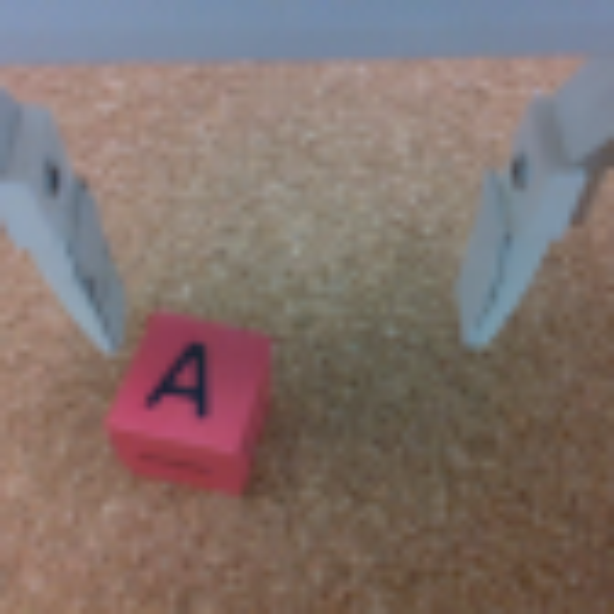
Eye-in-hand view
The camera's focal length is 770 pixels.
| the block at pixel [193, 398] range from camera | 0.199 meters. |
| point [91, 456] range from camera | 0.222 meters. |
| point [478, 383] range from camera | 0.238 meters. |
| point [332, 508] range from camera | 0.216 meters. |
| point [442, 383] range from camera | 0.237 meters. |
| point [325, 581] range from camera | 0.206 meters. |
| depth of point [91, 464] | 0.221 meters. |
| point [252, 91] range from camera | 0.301 meters. |
